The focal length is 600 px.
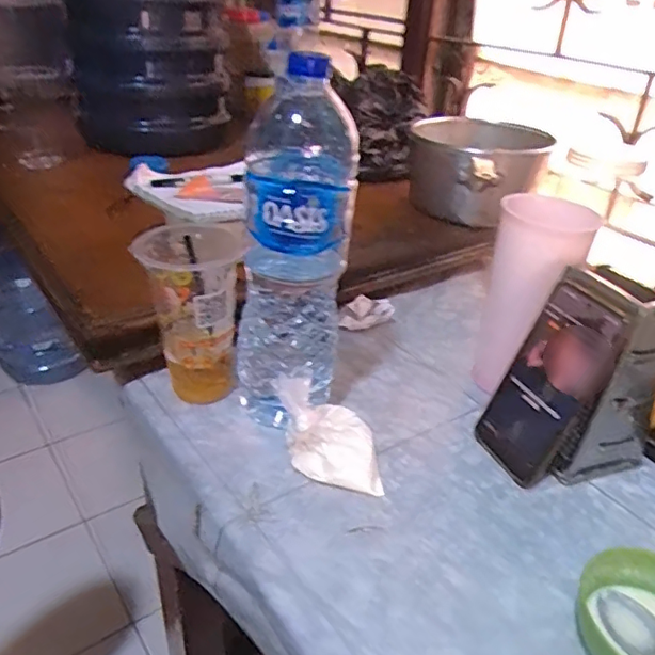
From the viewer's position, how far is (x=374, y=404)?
0.59 meters

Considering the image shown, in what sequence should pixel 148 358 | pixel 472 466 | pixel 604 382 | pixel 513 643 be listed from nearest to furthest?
pixel 513 643 → pixel 604 382 → pixel 472 466 → pixel 148 358

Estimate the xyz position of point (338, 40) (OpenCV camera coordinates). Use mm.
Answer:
(23, -582, 1212)

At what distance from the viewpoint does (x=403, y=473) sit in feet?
1.71

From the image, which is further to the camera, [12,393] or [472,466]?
[12,393]

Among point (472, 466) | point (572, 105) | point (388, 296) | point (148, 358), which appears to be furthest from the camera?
point (572, 105)

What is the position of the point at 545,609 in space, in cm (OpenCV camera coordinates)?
(15.2, 19.6, 41.6)

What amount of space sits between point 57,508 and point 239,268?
1170mm

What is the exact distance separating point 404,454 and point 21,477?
1.27m

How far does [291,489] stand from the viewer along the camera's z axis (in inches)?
19.36

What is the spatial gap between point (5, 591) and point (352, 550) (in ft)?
3.87

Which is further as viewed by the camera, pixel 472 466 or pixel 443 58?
pixel 443 58

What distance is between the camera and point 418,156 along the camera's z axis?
776mm

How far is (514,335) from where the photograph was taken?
554 mm

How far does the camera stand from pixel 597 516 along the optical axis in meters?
0.49

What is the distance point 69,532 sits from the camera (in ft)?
4.62

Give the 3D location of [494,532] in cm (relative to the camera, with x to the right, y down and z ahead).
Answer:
(13.1, 16.2, 47.1)

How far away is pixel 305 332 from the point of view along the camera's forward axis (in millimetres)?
508

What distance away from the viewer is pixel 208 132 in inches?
41.47

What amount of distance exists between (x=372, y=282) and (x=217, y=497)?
35.5 centimetres

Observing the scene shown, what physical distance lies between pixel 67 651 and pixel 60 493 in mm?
417

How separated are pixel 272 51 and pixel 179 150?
0.997 feet

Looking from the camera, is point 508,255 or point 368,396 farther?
point 368,396
